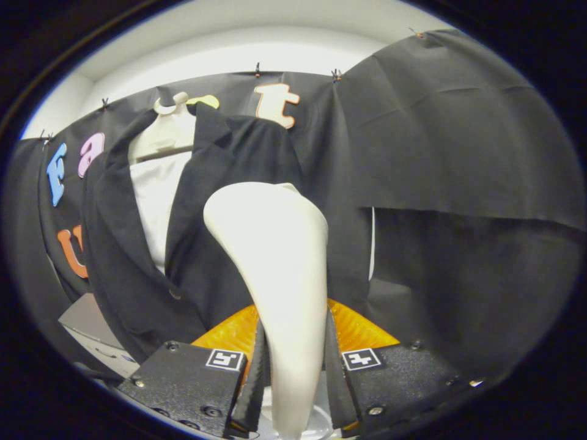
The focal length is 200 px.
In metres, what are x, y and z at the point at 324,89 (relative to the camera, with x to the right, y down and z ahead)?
(0.134, -0.669, 0.703)

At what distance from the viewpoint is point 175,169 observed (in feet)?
0.697

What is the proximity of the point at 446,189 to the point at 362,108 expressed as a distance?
46.7cm

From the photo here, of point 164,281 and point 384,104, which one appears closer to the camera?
point 164,281

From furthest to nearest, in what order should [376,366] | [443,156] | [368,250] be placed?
[368,250]
[443,156]
[376,366]

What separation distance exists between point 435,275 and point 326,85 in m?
0.995

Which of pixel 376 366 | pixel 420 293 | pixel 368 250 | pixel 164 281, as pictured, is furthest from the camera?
pixel 368 250

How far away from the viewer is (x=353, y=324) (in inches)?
3.82

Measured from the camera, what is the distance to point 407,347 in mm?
60

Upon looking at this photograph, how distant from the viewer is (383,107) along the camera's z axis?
54.1 centimetres

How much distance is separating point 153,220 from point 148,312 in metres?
0.146

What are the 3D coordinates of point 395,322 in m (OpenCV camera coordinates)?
(0.470, 0.539, 0.724)

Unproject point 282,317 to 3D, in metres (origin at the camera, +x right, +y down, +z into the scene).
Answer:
(-0.006, 0.061, 0.097)

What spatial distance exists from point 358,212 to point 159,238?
746 mm

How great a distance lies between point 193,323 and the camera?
0.692 ft

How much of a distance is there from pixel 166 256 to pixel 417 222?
70.4cm

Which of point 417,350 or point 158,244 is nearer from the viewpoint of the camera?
point 417,350

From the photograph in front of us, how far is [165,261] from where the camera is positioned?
0.639 feet

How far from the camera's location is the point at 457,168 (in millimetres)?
380

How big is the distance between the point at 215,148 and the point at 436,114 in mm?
577

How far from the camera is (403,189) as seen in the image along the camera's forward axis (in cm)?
57.1

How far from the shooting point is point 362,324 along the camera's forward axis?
0.096 m

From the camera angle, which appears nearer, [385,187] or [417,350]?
[417,350]
